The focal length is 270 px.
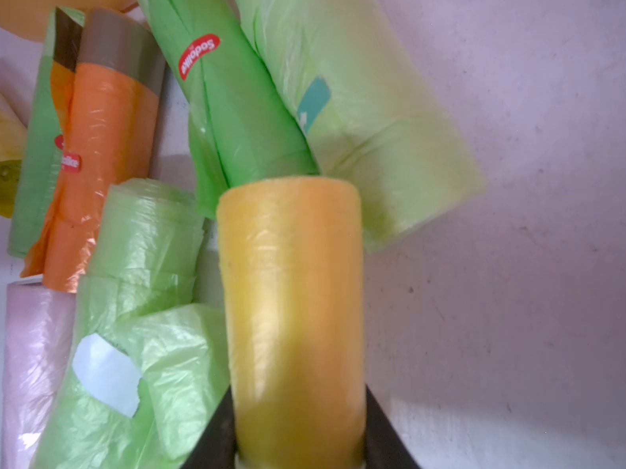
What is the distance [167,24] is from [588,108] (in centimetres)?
18.9

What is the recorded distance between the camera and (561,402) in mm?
114

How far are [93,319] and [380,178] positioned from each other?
144 mm

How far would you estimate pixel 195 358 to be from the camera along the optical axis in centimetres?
11.7

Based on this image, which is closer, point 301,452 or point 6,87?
point 301,452

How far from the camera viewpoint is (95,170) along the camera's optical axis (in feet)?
0.472

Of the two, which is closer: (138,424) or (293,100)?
(293,100)

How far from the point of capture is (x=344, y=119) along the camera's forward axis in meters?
0.095

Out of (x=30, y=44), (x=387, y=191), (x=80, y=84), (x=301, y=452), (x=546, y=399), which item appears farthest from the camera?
(x=30, y=44)

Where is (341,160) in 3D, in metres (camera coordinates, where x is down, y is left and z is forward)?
(-0.025, -0.010, 0.096)

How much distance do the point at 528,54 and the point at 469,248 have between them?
8.2 centimetres

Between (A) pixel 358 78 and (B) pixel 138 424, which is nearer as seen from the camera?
(A) pixel 358 78

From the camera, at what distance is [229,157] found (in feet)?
0.374

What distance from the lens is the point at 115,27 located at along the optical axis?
142 millimetres

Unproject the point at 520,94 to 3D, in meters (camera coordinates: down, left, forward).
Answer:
(-0.056, -0.089, 0.121)

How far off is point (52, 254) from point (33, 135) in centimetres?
7.9

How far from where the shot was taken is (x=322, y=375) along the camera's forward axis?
0.071m

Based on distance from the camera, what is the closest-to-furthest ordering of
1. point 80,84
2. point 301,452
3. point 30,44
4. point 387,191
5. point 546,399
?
point 301,452 < point 387,191 < point 546,399 < point 80,84 < point 30,44

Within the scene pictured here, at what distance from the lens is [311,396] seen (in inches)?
2.75

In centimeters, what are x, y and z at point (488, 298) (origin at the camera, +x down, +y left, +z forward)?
(2.6, -7.6, 12.2)

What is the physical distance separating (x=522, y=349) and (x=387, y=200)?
0.289 feet

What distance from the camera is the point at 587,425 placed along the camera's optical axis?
11.2 cm

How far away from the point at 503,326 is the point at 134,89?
0.728ft
